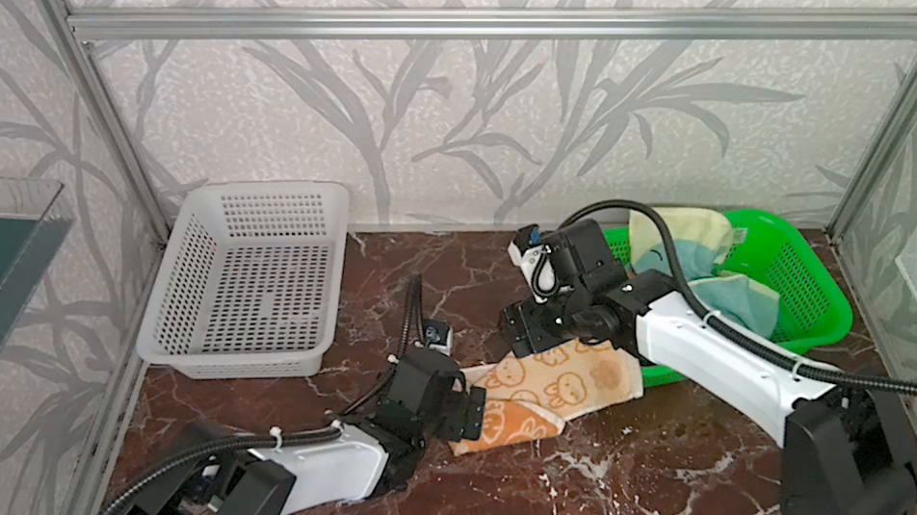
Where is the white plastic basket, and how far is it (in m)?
(250, 287), 1.156 m
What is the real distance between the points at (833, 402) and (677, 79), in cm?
66.1
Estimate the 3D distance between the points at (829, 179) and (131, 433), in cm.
117.8
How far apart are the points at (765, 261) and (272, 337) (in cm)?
79.4
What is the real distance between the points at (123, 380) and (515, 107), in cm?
73.4
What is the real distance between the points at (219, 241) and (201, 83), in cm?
26.6
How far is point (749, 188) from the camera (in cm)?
122.5
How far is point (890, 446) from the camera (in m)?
0.531
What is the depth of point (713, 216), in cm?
112.3
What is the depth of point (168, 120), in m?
1.106
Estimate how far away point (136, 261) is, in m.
1.212
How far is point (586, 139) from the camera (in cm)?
114.8
